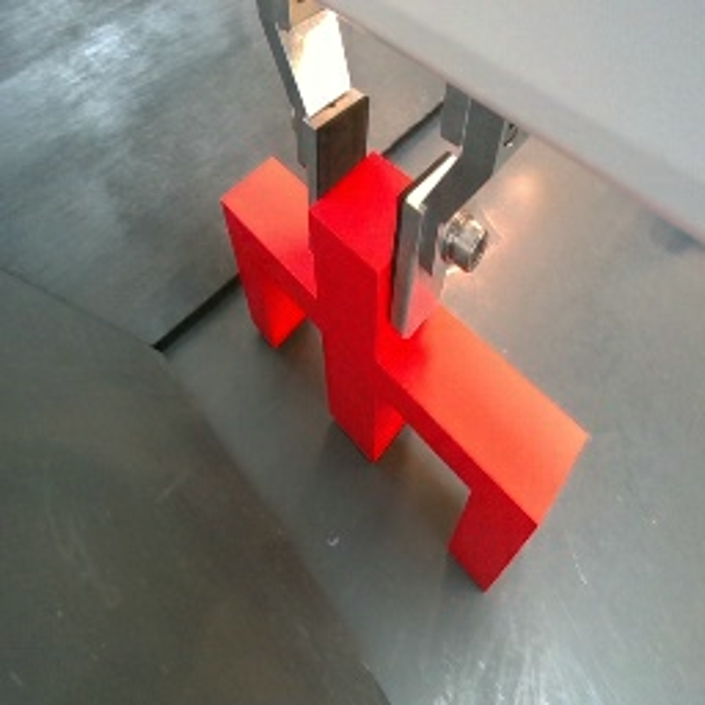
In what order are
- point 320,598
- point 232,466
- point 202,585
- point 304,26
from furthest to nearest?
point 232,466 > point 320,598 > point 202,585 > point 304,26

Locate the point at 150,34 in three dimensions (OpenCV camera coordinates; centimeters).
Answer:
(-10.6, -13.1, 23.3)

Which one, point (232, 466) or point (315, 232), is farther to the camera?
point (232, 466)

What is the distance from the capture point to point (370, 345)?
156 mm

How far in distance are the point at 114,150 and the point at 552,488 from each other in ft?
0.780

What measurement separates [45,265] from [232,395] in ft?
0.344

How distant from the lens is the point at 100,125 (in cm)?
22.4

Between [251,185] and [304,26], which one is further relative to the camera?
[251,185]

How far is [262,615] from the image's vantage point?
0.152m

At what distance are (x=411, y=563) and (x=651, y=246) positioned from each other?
20.7 cm

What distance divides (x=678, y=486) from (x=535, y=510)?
110 millimetres

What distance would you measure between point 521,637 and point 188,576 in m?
0.130

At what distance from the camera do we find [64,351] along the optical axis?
188 mm

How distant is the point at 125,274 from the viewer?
23.0cm

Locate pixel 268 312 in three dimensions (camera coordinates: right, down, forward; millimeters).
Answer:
(-40, -17, 226)

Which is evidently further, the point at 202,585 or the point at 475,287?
the point at 475,287

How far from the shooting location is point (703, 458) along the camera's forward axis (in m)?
0.198

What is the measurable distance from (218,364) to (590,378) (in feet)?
0.645

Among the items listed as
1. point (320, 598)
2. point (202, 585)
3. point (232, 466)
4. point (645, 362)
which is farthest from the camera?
point (645, 362)

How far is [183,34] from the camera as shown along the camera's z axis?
0.787ft

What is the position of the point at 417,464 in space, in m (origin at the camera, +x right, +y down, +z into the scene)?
(0.035, 0.039, 0.206)

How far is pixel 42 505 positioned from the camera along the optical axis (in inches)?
5.23

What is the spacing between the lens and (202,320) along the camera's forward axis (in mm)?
252
